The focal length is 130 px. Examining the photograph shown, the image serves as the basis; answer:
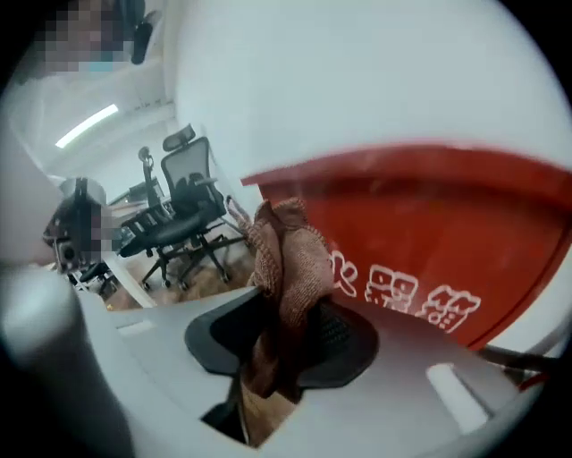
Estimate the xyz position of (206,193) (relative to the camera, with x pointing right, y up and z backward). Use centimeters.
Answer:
(-61.5, 25.4, -92.9)

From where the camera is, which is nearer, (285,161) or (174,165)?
(285,161)

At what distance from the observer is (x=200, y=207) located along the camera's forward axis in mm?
952

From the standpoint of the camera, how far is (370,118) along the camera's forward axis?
17.8 cm

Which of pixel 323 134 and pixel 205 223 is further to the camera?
pixel 205 223

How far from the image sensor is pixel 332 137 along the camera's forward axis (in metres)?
0.250

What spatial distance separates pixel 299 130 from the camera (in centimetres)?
29.7

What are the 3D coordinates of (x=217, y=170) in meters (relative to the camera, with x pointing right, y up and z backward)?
(-0.510, 0.418, -0.896)

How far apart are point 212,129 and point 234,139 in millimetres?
333

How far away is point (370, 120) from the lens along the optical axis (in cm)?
18.0

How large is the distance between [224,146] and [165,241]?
62.3 centimetres

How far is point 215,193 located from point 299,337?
2.976 ft

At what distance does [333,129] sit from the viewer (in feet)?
0.783

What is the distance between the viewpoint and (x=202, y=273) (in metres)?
0.895

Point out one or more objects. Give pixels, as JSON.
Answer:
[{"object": "cloth", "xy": [290, 260]}, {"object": "white characters", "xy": [450, 308]}]

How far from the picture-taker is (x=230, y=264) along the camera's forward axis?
93.4 cm

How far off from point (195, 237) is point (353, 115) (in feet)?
3.454

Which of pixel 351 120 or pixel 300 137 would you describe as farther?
pixel 300 137
